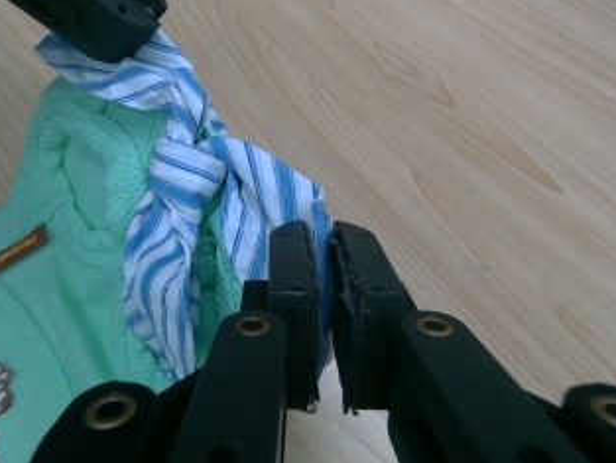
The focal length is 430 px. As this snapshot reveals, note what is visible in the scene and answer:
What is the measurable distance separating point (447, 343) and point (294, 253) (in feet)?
0.102

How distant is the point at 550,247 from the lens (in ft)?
0.695

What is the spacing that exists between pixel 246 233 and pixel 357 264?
3.0 centimetres

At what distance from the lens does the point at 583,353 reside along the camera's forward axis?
0.631ft

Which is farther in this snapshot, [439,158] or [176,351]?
[439,158]

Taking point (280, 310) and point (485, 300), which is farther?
point (485, 300)

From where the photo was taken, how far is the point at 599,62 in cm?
26.3

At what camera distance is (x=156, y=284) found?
0.315 feet

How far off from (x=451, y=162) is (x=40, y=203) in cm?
20.6

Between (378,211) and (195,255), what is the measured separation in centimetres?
12.9

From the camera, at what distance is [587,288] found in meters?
0.205

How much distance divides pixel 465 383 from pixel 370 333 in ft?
0.062

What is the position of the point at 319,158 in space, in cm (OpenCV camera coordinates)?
(0.6, -3.8, 22.3)

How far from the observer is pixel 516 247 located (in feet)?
0.691

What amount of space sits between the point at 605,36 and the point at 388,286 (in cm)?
29.0

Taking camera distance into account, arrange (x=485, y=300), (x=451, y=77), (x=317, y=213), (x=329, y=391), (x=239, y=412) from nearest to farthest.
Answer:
(x=239, y=412) → (x=317, y=213) → (x=329, y=391) → (x=485, y=300) → (x=451, y=77)

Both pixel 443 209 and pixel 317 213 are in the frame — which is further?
pixel 443 209

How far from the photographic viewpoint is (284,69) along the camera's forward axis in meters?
0.246

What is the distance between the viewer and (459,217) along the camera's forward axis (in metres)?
0.215

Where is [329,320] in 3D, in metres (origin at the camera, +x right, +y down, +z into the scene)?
(0.004, 0.018, 0.088)

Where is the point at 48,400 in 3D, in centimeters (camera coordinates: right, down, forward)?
(-10.6, 6.9, 16.8)

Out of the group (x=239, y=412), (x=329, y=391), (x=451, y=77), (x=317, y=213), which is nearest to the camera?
(x=239, y=412)

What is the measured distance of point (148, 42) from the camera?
5.12 inches
